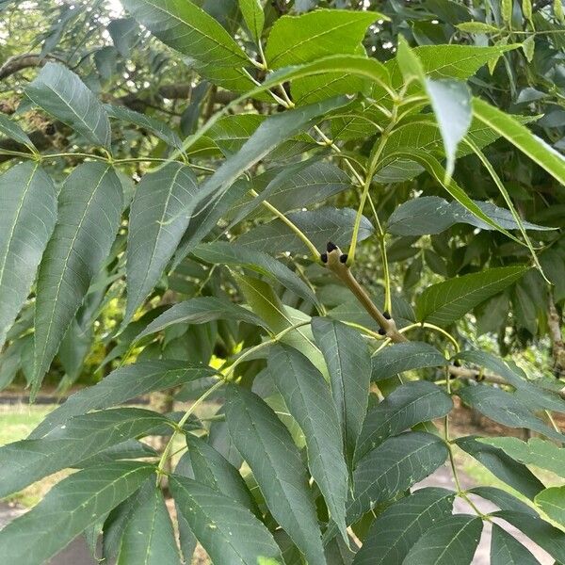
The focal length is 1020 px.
Would a 5 cm slot accommodate the green leaflet at pixel <74, 256> widthwise? Write 1 for yes and 0 for no.
1
distance camera the green leaflet at pixel <74, 256>
approx. 43.9 cm
How long is the green leaflet at pixel <74, 256> in reality?
approx. 10.5 cm
